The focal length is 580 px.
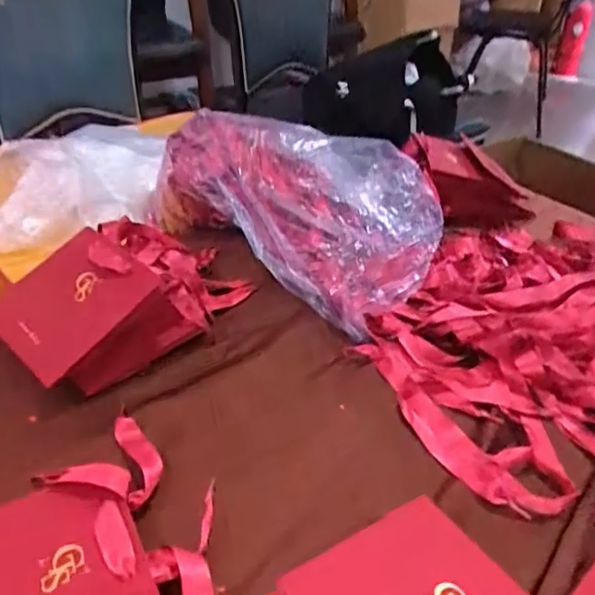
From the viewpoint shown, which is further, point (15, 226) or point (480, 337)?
point (15, 226)

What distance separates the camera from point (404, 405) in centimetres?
53.4

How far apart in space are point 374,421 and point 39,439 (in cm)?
30.4

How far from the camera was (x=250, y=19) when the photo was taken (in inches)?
63.00

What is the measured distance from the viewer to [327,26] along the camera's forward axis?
1831 millimetres

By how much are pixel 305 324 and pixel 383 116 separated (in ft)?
2.835

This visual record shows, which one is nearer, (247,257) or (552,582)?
(552,582)

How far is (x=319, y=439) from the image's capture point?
0.536 metres

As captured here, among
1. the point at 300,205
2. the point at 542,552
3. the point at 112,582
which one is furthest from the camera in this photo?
the point at 300,205

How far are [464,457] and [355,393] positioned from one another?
11.7 centimetres

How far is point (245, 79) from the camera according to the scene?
75.85 inches

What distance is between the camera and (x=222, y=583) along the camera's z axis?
41.4cm

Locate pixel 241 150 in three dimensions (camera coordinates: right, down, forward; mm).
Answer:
(-73, -194, 762)

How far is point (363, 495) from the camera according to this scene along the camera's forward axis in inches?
19.48

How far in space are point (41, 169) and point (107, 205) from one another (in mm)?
104

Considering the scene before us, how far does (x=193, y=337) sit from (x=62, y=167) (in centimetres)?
41.5

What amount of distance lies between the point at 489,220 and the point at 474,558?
22.57 inches

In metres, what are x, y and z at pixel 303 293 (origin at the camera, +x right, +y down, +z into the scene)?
(0.007, -0.005, 0.682)

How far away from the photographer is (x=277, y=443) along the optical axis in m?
0.555

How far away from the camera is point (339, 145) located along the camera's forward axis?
747 millimetres

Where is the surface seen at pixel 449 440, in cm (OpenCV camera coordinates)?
(13.5, 12.7, 51.4)

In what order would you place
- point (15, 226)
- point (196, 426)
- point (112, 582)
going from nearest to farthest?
point (112, 582), point (196, 426), point (15, 226)

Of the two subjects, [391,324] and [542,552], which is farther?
[391,324]
